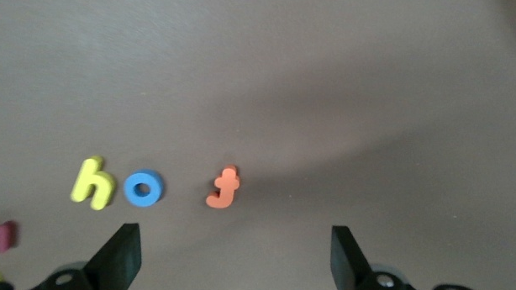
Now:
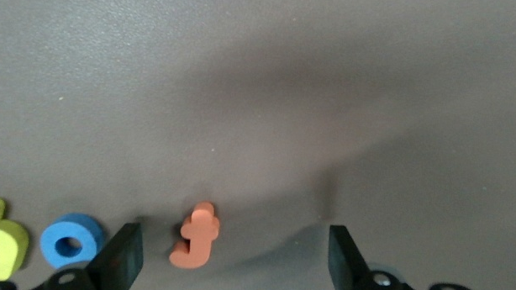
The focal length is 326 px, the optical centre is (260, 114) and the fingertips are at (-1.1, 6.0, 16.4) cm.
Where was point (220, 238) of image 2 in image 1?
[240, 188]
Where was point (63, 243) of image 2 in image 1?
[138, 187]
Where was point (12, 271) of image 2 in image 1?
[104, 204]
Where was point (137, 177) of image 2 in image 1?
[187, 147]
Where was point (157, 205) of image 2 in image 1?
[199, 165]
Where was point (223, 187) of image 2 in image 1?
[244, 156]
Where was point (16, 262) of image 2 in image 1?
[107, 199]
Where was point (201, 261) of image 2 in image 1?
[227, 204]
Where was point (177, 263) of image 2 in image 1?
[211, 204]
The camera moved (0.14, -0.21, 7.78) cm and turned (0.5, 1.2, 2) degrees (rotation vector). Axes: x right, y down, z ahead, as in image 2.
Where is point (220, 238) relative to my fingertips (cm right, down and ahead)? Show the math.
Match in image 1: (240, 188)
Lens distortion: small
With the camera's turn undone = (240, 188) rotated by (-0.5, -1.2, -2) degrees = (236, 192)
Shift in y = 192 - 238 = -46 px
Pixels from centre = 192 - 114 = 78 px
Depth = (focal length * move down - pixels from centre * move ahead) / shift = (326 * (-0.21) - 78 * 7.78) / (-46) = (-68.46 - 606.84) / (-46) = -675.3 / (-46) = 14.7 cm
Right of the camera = (x - centre x) * depth / focal length = (220 - 260) * 14.7 / 326 = -1.8 cm
Down from the camera = (y - centre y) * depth / focal length = (238 - 114) * 14.7 / 326 = 5.6 cm
Offset = (right, down, depth) - fingertips = (-1.8, 5.6, 14.7) - (-1.1, 6.0, 16.4) = (-0.7, -0.4, -1.7) cm
Is that point where the fingertips would close? yes
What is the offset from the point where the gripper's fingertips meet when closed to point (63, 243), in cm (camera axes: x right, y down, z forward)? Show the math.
Match in image 1: (138, 187)
Lens distortion: small
With the camera's turn undone = (138, 187) rotated by (-0.5, -1.2, -2) degrees = (133, 195)
Shift in x = 133 - 63 = 70 px
Pixels from centre = 133 - 260 = -127 px
Depth = (focal length * move right - pixels from centre * move ahead) / shift = (326 * 0.14 - (-127) * 7.78) / 70 = (45.64 - (-988.06)) / 70 = 1033.7 / 70 = 14.8 cm
Right of the camera = (x - centre x) * depth / focal length = (63 - 260) * 14.8 / 326 = -8.9 cm
Down from the camera = (y - centre y) * depth / focal length = (243 - 114) * 14.8 / 326 = 5.9 cm
Offset = (right, down, depth) - fingertips = (-8.9, 5.9, 14.8) - (-1.1, 6.0, 16.4) = (-7.8, -0.1, -1.6) cm
Is that point where the fingertips would close? no
